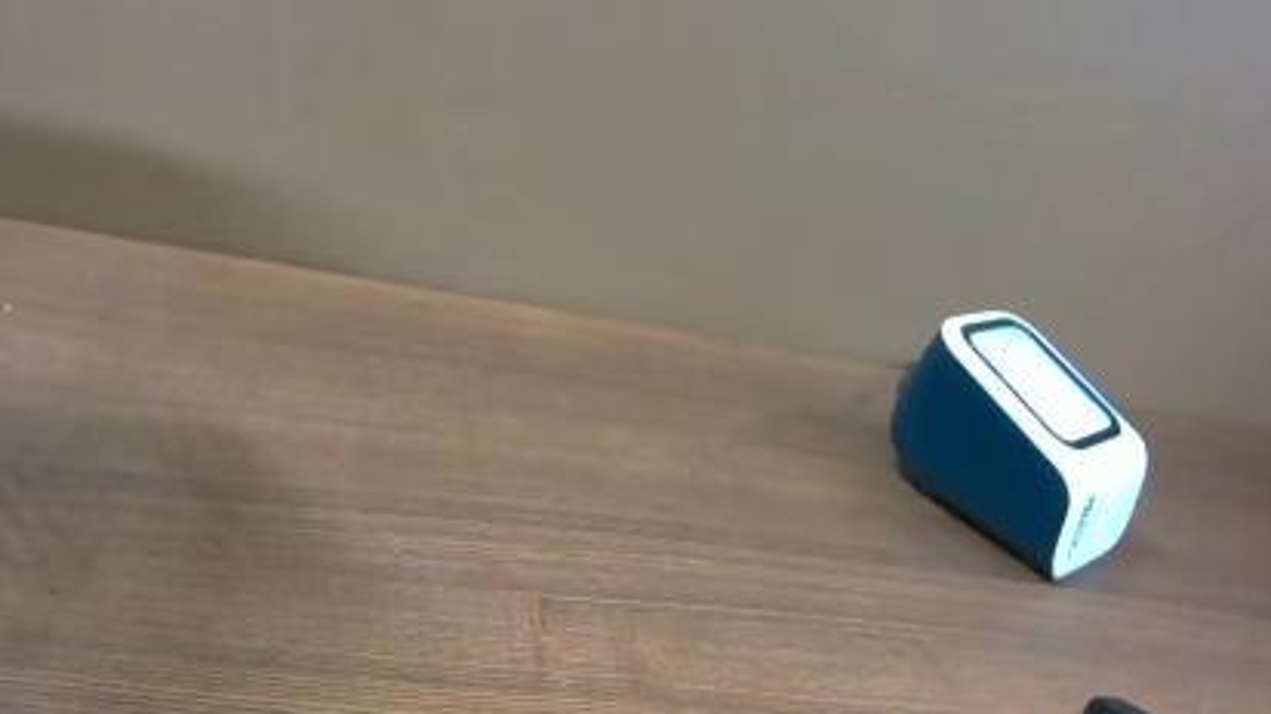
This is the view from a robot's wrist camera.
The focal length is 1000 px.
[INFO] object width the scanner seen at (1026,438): 12.7 centimetres.
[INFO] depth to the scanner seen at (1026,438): 47.4 centimetres.
